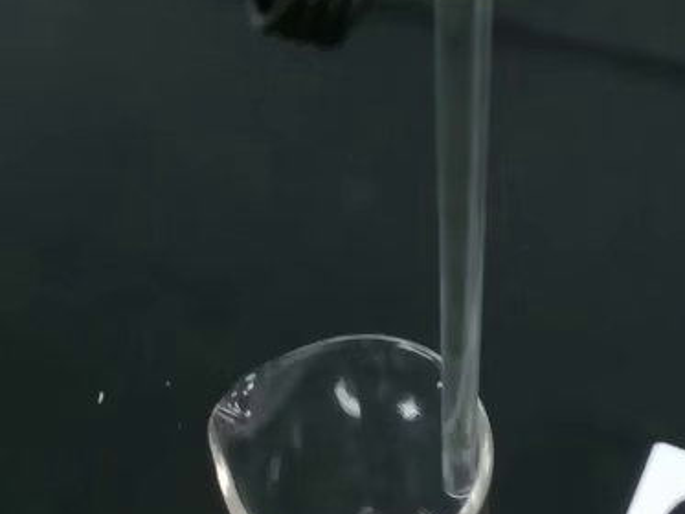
How far back from the lens is the point at (72, 142), in cm? Tell me briefly. Answer: In this image, the depth of the point at (72, 142) is roughly 51.0 cm.
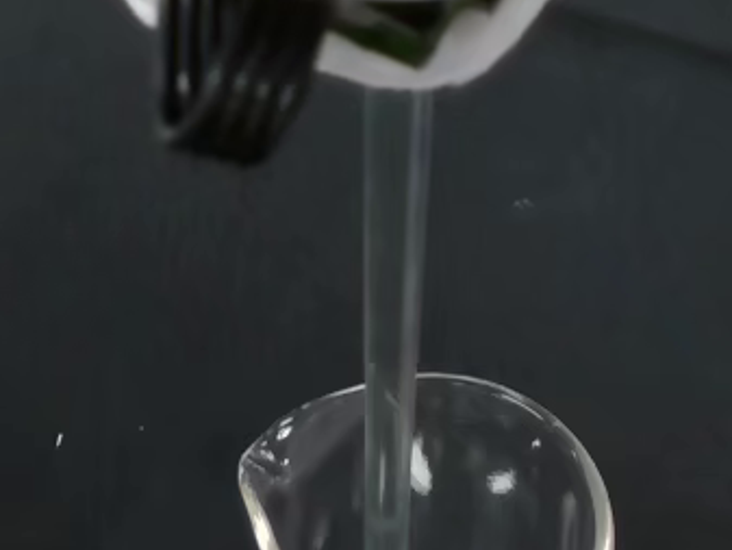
How far back from the lens is the rod at (394, 394), in cm? Tell me briefly. Answer: In this image, the depth of the rod at (394, 394) is roughly 27.4 cm.
